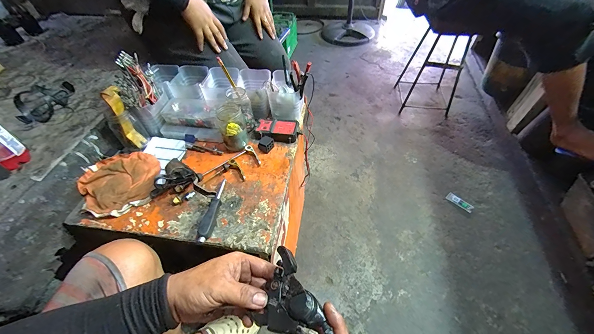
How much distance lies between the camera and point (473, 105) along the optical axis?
1.480m

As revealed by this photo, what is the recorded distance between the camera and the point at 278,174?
59.2cm

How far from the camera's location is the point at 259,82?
0.751m

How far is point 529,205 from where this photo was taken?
1053mm

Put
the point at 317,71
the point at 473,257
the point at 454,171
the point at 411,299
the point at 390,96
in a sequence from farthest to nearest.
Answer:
the point at 317,71
the point at 390,96
the point at 454,171
the point at 473,257
the point at 411,299

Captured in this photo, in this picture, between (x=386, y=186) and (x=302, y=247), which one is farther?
(x=386, y=186)

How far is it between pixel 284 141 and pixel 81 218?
46.8 cm

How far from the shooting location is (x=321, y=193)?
112.7 cm

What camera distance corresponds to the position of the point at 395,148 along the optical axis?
50.43 inches

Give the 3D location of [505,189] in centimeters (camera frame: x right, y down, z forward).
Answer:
(89.2, 9.5, 111.5)

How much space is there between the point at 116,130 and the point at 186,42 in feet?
1.062

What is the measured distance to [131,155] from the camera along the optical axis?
628 millimetres

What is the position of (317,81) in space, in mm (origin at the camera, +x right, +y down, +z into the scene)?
(131, -544, 1654)

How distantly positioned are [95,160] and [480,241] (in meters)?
1.238

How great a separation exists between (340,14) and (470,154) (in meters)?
1.584

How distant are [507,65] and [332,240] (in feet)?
3.941

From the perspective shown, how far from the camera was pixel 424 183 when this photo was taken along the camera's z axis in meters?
1.133

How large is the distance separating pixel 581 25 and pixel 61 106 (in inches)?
57.15

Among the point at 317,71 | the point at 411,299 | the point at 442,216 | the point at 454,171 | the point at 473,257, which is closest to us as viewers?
the point at 411,299

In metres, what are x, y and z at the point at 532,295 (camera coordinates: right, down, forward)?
(0.768, 0.417, 0.850)

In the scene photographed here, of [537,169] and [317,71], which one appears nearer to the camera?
[537,169]

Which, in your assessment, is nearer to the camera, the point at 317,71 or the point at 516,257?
the point at 516,257

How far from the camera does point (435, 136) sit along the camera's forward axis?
1339mm
